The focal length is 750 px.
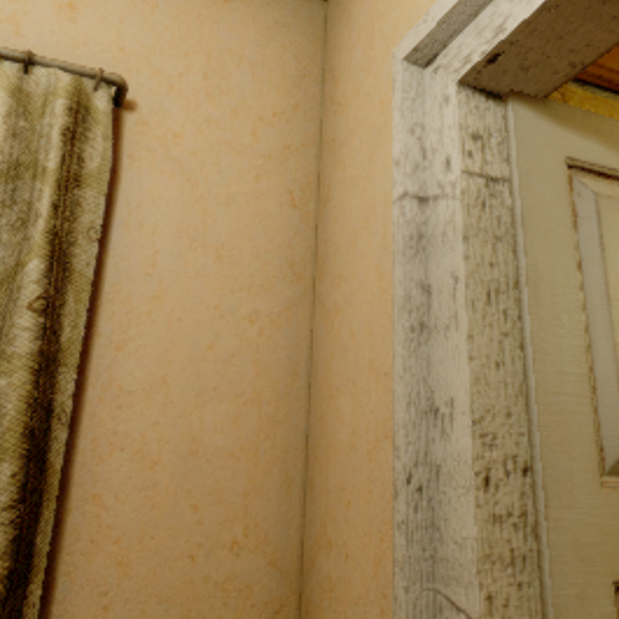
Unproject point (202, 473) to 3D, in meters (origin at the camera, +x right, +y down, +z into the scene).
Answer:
(-0.25, 0.39, 2.04)

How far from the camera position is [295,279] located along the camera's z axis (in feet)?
7.36

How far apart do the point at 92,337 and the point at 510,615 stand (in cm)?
119

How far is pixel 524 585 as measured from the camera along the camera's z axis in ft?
4.44

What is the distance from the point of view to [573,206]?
1592mm

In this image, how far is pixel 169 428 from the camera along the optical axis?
79.9 inches

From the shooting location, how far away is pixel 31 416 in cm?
179

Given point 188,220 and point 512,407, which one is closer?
point 512,407

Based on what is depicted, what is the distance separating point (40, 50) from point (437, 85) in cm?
116

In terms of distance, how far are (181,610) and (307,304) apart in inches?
31.7

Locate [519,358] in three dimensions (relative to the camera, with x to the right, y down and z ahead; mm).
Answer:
(416, 89, 1456)

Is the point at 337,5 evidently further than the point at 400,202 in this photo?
Yes

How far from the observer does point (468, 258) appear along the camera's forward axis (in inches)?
57.7

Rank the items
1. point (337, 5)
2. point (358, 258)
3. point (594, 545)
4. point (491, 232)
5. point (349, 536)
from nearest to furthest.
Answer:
point (594, 545)
point (491, 232)
point (349, 536)
point (358, 258)
point (337, 5)

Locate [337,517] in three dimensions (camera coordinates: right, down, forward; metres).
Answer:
(0.08, 0.47, 1.90)

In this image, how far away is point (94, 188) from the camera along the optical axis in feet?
6.48

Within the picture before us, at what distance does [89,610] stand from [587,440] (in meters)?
1.17

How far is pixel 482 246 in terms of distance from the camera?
4.87 feet

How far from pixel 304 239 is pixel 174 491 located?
765 millimetres

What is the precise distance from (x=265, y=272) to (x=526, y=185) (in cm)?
91

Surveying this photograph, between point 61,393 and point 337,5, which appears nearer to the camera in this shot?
point 61,393

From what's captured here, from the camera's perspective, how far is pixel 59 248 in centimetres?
187

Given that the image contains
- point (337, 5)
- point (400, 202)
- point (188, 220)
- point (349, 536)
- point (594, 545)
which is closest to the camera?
point (594, 545)
